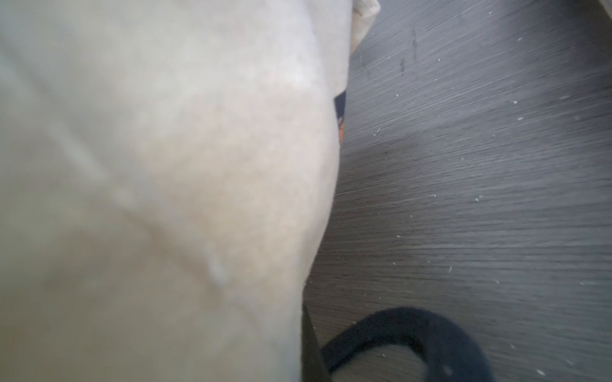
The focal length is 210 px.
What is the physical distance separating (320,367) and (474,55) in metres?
0.238

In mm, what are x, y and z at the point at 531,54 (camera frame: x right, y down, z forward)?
(165, -90, 149)

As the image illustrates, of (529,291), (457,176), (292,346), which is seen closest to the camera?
(292,346)

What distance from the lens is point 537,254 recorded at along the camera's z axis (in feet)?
0.362

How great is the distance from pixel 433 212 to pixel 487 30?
0.515 ft

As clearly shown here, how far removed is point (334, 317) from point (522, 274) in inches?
4.51

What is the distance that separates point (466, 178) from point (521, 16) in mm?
133

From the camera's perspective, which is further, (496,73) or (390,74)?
(390,74)

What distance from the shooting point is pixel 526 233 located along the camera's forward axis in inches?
4.56

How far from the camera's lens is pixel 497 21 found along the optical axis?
0.177m

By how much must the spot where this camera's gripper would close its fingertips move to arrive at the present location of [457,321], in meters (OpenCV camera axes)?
(0.091, 0.017, 0.025)

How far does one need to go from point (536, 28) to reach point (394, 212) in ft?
0.519

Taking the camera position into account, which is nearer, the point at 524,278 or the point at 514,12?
the point at 524,278

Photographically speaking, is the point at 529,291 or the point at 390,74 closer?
the point at 529,291

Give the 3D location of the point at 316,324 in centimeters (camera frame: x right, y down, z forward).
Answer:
(1.8, 9.9, 17.3)

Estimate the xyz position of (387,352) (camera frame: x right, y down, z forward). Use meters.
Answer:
(0.057, 0.091, 0.131)

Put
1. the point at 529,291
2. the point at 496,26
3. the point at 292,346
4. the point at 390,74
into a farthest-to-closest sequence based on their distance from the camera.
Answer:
the point at 390,74, the point at 496,26, the point at 529,291, the point at 292,346

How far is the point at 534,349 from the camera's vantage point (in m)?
0.100

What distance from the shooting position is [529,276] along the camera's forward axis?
0.358 ft

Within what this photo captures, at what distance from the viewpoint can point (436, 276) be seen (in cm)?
13.4

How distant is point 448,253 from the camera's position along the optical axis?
0.442 ft

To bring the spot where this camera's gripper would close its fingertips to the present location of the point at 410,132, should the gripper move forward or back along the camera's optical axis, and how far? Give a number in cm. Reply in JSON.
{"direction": "forward", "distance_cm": 9.1}

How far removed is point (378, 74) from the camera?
0.800 ft

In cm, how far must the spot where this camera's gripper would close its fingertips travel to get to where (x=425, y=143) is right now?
15.8

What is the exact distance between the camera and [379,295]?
0.495 ft

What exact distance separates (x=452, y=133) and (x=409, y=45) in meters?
0.128
